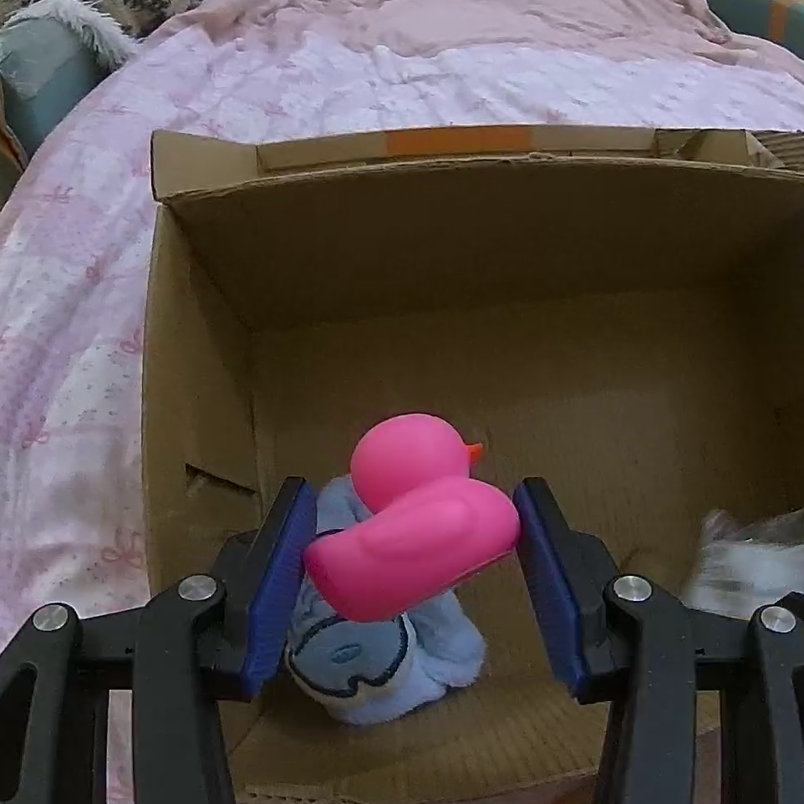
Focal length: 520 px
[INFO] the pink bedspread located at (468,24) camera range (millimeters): 862
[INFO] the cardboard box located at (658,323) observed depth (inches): 9.9
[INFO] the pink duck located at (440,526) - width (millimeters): 40
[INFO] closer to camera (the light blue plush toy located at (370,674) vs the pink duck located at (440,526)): pink duck
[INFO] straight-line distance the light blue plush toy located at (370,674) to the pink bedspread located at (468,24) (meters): 1.048
